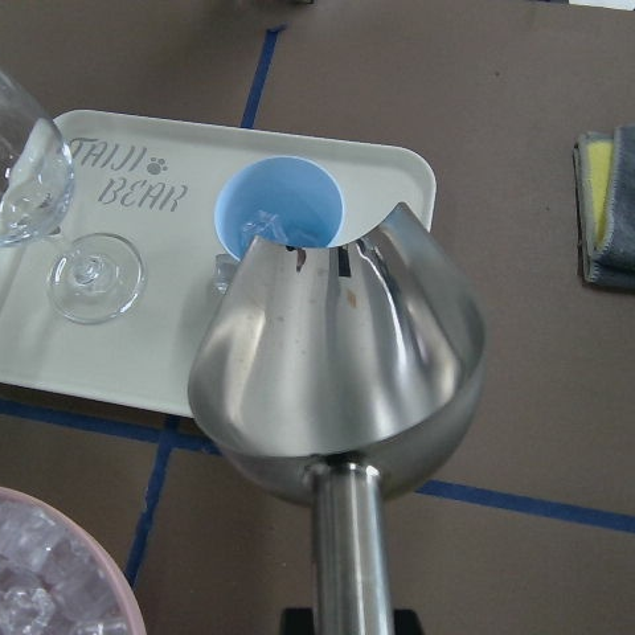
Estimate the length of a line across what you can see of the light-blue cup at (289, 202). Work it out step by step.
Actual size ~ 7.6 cm
Edge pixels: (214, 214), (341, 195)
Size in the image = sqrt((341 - 214)**2 + (214 - 195)**2) = 128 px
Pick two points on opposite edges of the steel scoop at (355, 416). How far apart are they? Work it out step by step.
Actual size ~ 7.5 cm
Edge pixels: (195, 357), (451, 452)
Size in the image = sqrt((451 - 195)**2 + (452 - 357)**2) = 273 px
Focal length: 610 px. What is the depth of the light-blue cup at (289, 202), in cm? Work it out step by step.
Distance = focal length * actual size / size in the image = 610 * 7.6 / 128 = 36.2 cm
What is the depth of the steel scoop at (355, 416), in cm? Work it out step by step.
Distance = focal length * actual size / size in the image = 610 * 7.5 / 273 = 16.8 cm
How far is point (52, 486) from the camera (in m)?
0.398
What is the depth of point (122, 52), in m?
0.524
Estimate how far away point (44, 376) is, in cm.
42.3
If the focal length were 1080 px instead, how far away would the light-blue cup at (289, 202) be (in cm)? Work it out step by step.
Distance = focal length * actual size / size in the image = 1080 * 7.6 / 128 = 64.1 cm
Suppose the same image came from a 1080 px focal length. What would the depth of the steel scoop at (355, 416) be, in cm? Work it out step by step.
Distance = focal length * actual size / size in the image = 1080 * 7.5 / 273 = 29.7 cm
